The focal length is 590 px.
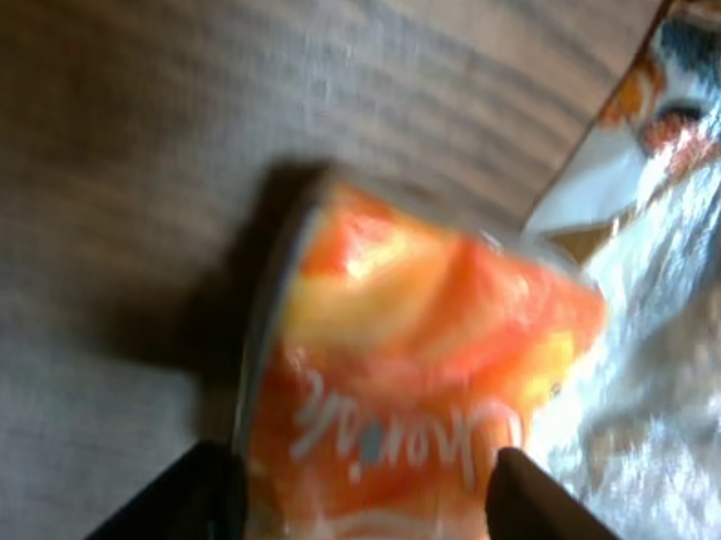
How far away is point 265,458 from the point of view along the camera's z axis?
0.283ft

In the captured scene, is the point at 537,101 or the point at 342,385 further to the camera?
the point at 537,101

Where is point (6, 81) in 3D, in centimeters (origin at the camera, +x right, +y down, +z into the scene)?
(-5.2, -2.8, 8.6)

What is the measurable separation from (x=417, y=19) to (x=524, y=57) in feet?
0.072

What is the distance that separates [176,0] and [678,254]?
0.328 ft

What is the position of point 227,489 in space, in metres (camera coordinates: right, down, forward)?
(-0.020, 0.033, 0.089)

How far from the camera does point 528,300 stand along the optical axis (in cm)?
9.2

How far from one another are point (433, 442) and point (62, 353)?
64 mm

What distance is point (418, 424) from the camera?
0.091 meters

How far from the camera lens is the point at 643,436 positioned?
121 millimetres

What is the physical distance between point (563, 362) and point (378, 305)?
3.7cm

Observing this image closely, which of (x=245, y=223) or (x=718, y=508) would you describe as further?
(x=718, y=508)

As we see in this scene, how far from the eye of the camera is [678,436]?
0.120 metres

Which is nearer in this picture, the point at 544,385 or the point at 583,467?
the point at 544,385

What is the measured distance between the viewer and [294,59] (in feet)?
0.314

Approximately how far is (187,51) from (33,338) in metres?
0.053

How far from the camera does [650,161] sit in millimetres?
111

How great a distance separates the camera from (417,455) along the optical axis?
9.1cm

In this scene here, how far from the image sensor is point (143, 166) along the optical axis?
95 millimetres

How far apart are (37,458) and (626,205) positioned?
4.65 inches

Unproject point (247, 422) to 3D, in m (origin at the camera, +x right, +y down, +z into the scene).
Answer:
(-0.017, 0.022, 0.087)
